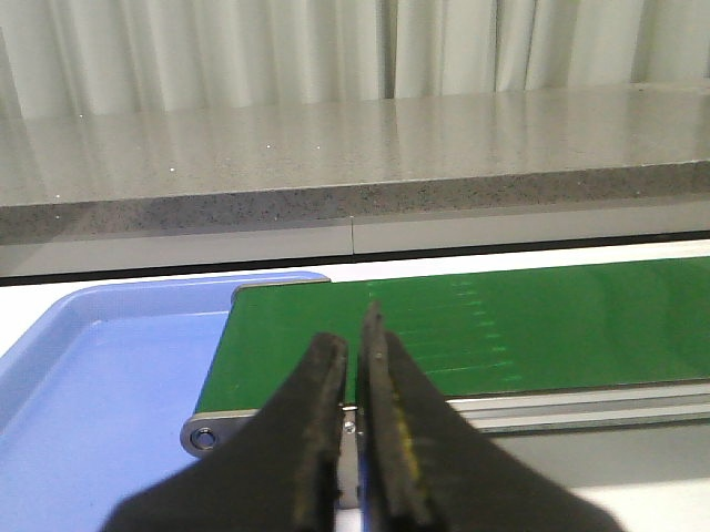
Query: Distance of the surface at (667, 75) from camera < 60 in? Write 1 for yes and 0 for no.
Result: 1
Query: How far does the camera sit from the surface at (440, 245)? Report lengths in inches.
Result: It's 25.0 in away.
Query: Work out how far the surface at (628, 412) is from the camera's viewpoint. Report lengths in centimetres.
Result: That's 30.3 cm.
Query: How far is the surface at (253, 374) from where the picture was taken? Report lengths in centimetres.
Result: The depth is 33.4 cm.
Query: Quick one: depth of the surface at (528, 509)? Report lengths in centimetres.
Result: Roughly 6.1 cm.
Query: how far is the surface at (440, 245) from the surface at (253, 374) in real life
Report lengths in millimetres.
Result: Best guess: 350 mm.
